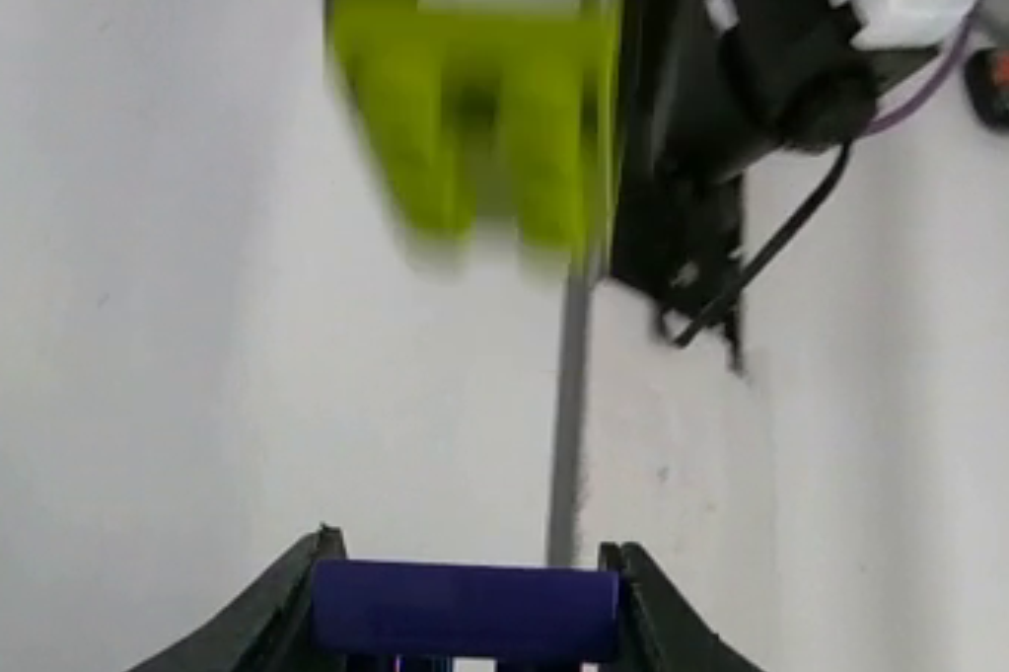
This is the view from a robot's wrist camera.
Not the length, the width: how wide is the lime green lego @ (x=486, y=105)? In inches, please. The lime green lego @ (x=486, y=105) is approximately 1.1 in in width.
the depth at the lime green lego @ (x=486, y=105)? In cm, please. The range from the camera to the lime green lego @ (x=486, y=105) is 12.5 cm.
